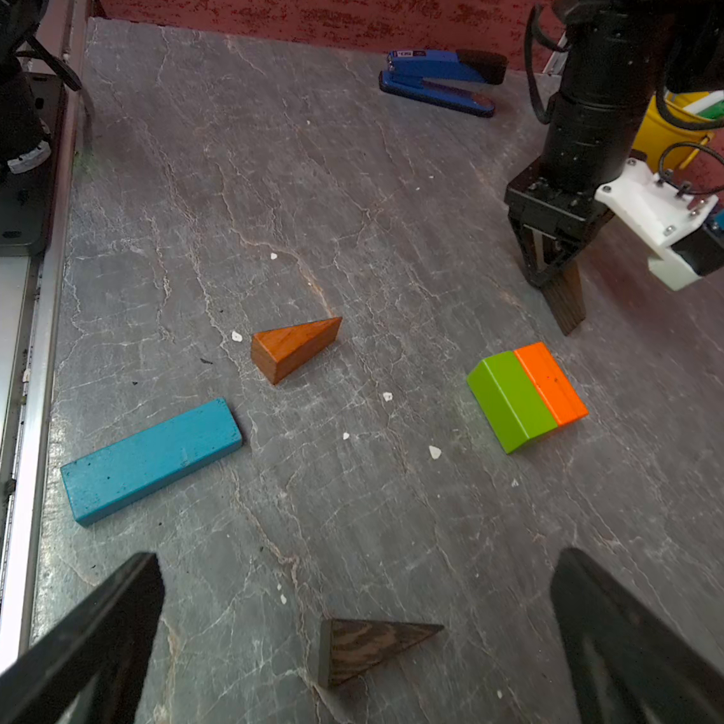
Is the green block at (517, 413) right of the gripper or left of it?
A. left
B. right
B.

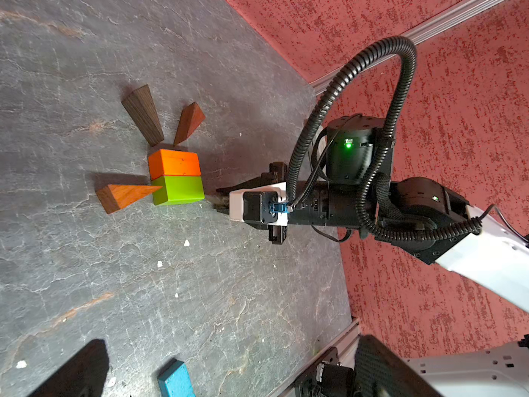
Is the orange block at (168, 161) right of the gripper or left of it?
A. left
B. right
A.

